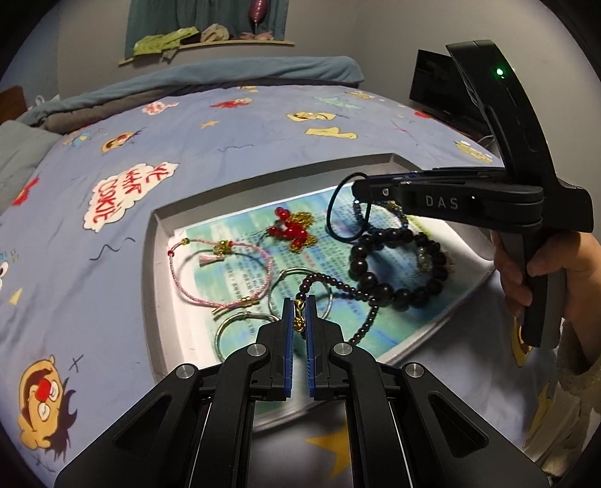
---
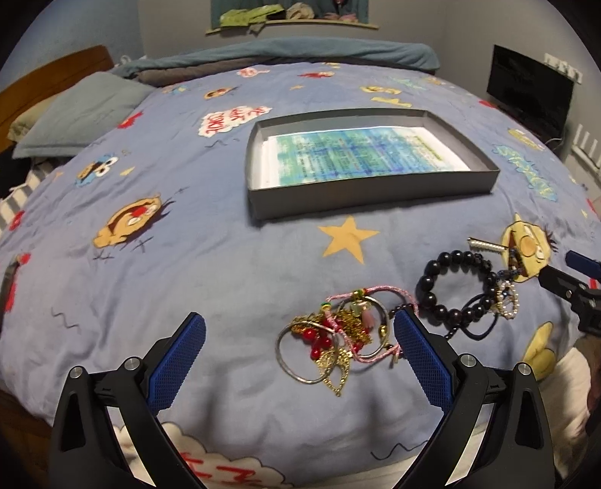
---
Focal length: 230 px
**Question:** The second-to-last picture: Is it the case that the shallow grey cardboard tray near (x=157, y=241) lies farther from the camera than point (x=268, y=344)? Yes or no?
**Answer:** Yes

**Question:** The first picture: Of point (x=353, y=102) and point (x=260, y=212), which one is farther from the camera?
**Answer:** point (x=353, y=102)

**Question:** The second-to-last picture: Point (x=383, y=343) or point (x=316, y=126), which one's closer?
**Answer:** point (x=383, y=343)

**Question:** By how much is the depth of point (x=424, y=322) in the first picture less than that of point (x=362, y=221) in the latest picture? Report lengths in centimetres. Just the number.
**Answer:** 6.2

